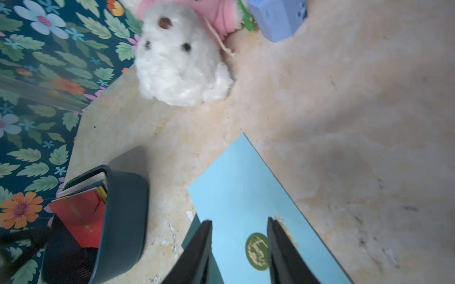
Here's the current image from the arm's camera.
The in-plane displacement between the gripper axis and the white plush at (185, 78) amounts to 0.064 m to the left and 0.061 m up.
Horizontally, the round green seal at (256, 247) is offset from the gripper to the right.
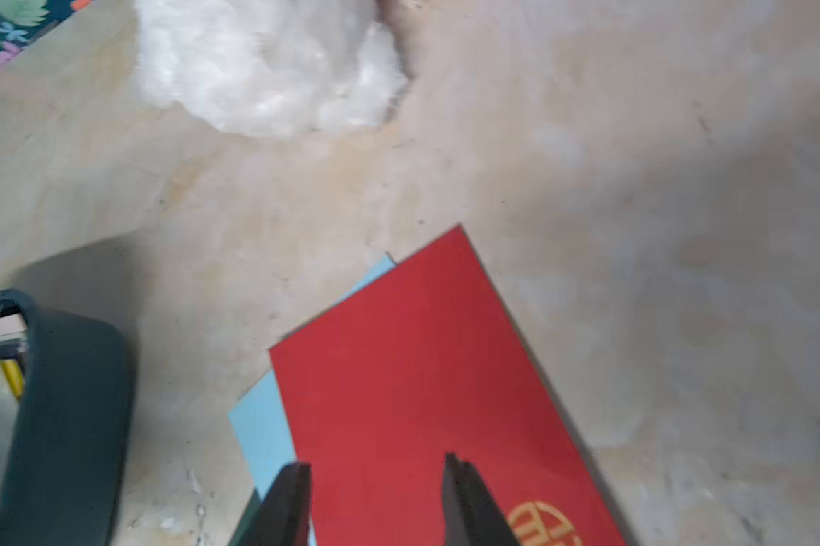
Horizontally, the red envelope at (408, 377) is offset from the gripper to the right.
